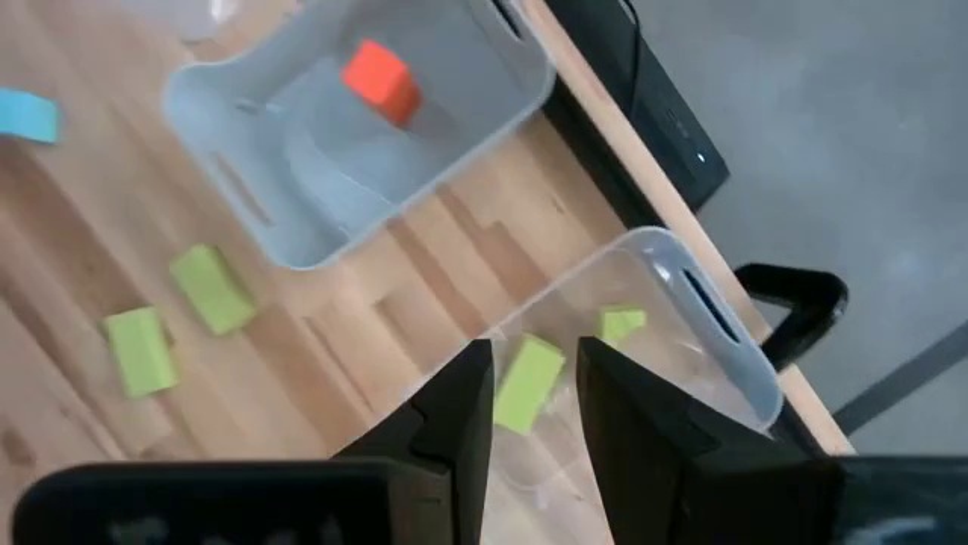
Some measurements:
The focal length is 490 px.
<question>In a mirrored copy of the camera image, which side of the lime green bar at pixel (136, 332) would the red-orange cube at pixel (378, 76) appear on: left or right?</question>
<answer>left</answer>
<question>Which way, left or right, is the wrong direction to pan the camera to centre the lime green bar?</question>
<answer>right</answer>
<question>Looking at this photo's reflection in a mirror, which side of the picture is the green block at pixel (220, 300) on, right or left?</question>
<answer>right</answer>
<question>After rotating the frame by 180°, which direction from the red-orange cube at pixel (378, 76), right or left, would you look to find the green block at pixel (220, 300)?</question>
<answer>right</answer>
